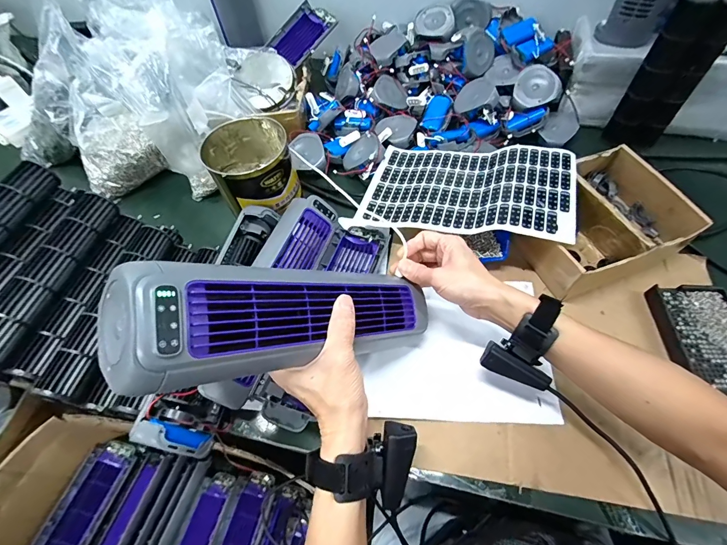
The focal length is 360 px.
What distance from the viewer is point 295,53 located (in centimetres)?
70.2

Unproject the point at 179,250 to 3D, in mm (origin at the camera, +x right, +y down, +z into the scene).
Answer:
(-255, -31, 513)

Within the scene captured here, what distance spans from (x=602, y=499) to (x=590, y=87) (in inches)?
24.90

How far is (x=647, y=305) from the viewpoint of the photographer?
1.510 ft

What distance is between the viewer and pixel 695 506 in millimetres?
348

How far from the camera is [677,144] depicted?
64.1 cm

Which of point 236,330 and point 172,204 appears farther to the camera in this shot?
point 172,204

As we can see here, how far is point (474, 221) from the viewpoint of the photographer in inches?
18.97

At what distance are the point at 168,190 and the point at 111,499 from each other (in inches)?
23.12

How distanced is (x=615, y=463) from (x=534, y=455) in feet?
0.27

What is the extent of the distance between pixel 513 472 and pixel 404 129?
1.791 feet

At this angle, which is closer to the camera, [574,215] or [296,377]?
[296,377]

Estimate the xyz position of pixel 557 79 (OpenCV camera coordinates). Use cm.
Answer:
(33.0, -32.7, 60.3)

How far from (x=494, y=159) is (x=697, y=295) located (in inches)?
12.57

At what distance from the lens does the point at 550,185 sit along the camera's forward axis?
485mm

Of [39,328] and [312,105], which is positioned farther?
[312,105]

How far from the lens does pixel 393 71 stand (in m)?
0.68

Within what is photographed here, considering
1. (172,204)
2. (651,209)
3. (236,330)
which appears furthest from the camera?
(172,204)

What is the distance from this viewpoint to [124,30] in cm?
71.1

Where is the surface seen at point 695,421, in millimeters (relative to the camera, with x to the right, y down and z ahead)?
(272, 122, 287)

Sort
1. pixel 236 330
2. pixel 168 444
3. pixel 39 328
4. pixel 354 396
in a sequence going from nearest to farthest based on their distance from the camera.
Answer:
1. pixel 236 330
2. pixel 354 396
3. pixel 168 444
4. pixel 39 328

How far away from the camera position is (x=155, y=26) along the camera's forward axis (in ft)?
2.18

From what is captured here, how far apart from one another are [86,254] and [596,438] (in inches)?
24.80
